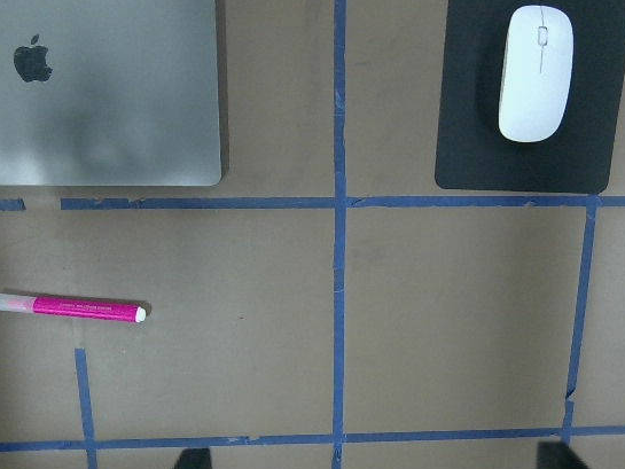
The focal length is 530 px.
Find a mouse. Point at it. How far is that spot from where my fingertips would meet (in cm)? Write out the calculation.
Where the fingertips would meet: at (370, 456), depth ≈ 16.0 cm
Mouse: at (539, 46), depth ≈ 45.0 cm
Ahead = object depth - fingertip depth = 45.0 - 16.0 = 29.0 cm
Right of the fingertips ≈ 16.4 cm
Down from the fingertips ≈ -24.3 cm
Total distance = sqrt(ahead^2 + right^2 + down^2) = sqrt(29.0^2 + 16.4^2 + (-24.3)^2) = 41.2 cm
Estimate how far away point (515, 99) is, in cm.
46.1
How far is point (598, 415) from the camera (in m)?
0.56
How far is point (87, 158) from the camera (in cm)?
46.4
